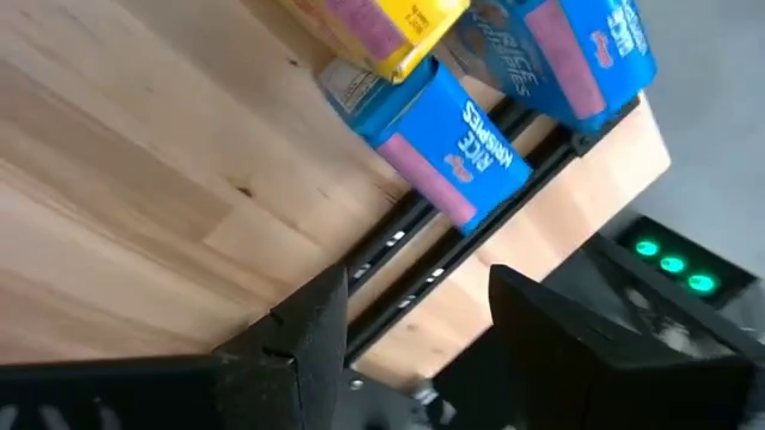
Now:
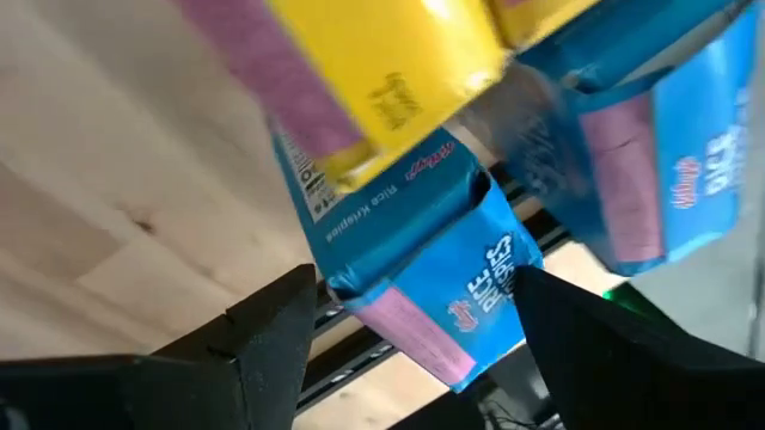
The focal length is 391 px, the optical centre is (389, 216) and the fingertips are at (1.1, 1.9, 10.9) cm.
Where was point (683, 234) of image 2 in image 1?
[615, 89]
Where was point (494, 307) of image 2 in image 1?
[487, 169]
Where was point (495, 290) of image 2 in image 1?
[485, 154]
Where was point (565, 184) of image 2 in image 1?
[536, 78]
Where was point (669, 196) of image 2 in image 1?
[596, 61]
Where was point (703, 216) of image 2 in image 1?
[627, 74]
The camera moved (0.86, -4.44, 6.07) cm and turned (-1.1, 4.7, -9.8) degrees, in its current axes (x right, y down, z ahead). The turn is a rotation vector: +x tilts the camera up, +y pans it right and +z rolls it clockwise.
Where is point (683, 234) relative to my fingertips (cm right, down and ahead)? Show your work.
In image 1: (615, 89)
Lens distortion: small
With the camera's turn undone = (615, 89) rotated by (1.1, -4.7, 9.8) degrees = (593, 123)
Disparity in y = 123 - 234 = -111 px
Pixels from centre = 123 - 216 = -93 px
Depth = (focal length * move down - pixels from centre * move ahead) / disparity = (391 * (-4.44) - (-93) * 6.07) / (-111) = (-1736.04 - (-564.51)) / (-111) = -1171.53 / (-111) = 10.6 cm
Right of the camera = (x - centre x) * depth / focal length = (683 - 389) * 10.6 / 391 = 8.0 cm
Down from the camera = (y - centre y) * depth / focal length = (234 - 216) * 10.6 / 391 = 0.5 cm
From the fingertips = (right, down, depth) - fingertips = (8.0, 0.5, 10.6) - (1.1, 1.9, 10.9) = (6.9, -1.4, -0.3) cm
Between the fingers? no
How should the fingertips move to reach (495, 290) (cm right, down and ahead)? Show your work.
In image 1: (485, 154)
Lens distortion: small
With the camera's turn undone = (485, 154) rotated by (1.1, -4.7, 9.8) degrees = (462, 162)
Disparity in y = 162 - 290 = -128 px
Pixels from centre = 162 - 216 = -54 px
Depth = (focal length * move down - pixels from centre * move ahead) / disparity = (391 * (-4.44) - (-54) * 6.07) / (-128) = (-1736.04 - (-327.78)) / (-128) = -1408.26 / (-128) = 11.0 cm
Right of the camera = (x - centre x) * depth / focal length = (495 - 389) * 11.0 / 391 = 3.0 cm
Down from the camera = (y - centre y) * depth / focal length = (290 - 216) * 11.0 / 391 = 2.1 cm
From the fingertips = (right, down, depth) - fingertips = (3.0, 2.1, 11.0) - (1.1, 1.9, 10.9) = (1.9, 0.2, 0.1) cm
Between the fingers? yes
